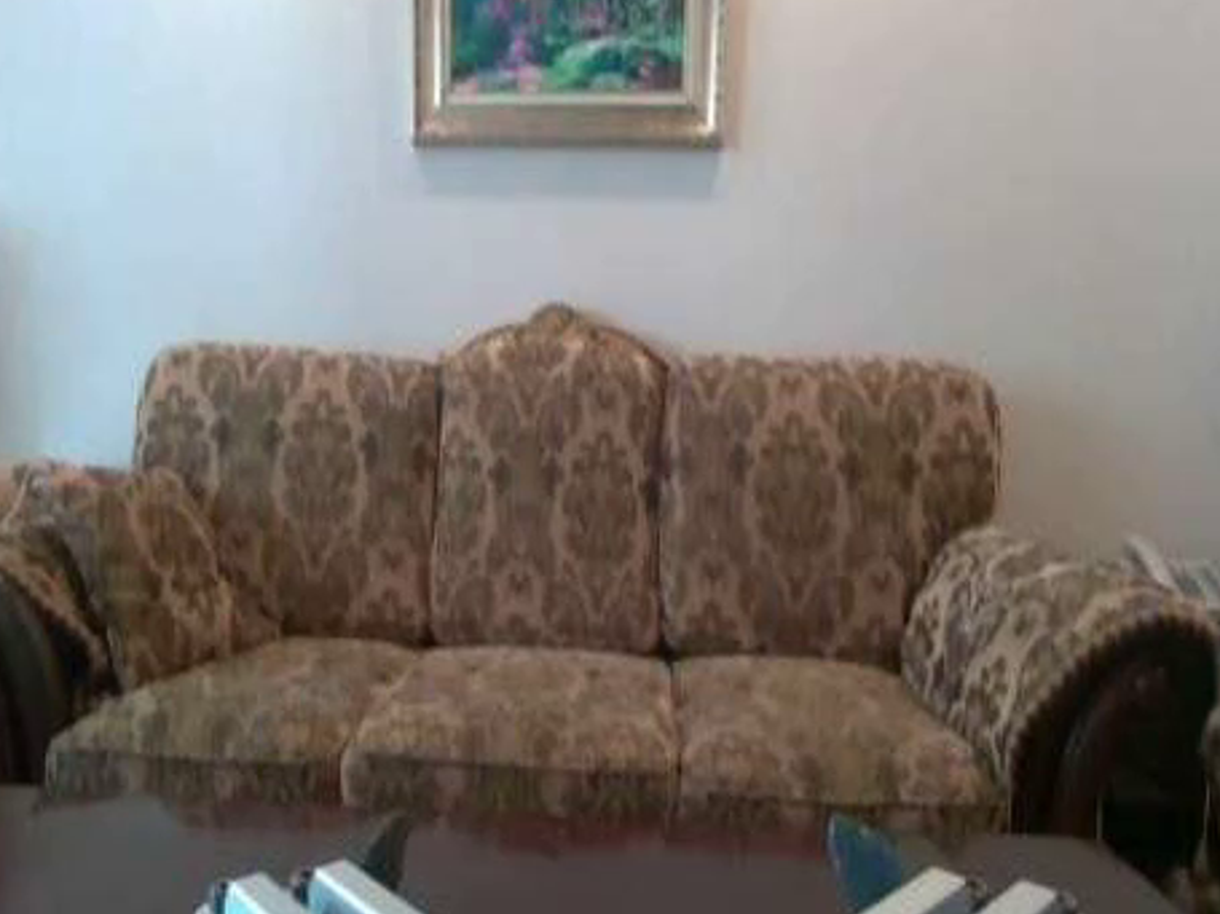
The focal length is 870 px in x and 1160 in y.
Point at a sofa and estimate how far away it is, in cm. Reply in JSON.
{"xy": [559, 566], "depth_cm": 195.5}
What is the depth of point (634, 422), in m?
1.996
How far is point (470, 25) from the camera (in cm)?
220.0
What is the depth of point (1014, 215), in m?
2.156
